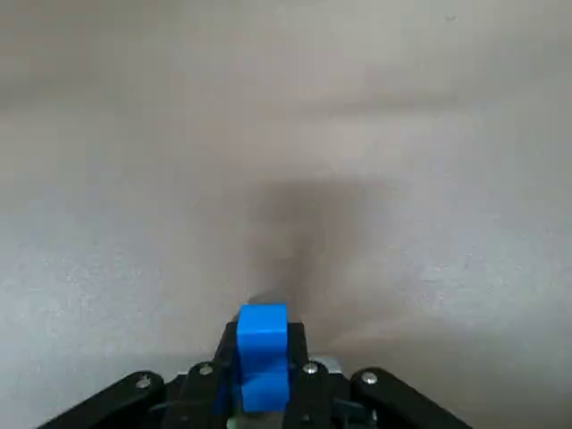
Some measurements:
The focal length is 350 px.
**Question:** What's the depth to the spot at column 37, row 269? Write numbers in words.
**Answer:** fifteen centimetres

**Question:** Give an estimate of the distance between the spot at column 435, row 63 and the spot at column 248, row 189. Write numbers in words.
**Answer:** eight centimetres

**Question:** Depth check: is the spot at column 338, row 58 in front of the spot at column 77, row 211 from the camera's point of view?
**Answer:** yes

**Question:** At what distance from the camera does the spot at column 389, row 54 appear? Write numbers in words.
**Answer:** thirteen centimetres

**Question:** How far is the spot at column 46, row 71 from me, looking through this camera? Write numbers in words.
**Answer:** thirteen centimetres

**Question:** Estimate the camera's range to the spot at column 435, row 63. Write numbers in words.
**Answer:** thirteen centimetres

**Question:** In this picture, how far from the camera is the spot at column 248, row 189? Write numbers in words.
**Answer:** fourteen centimetres

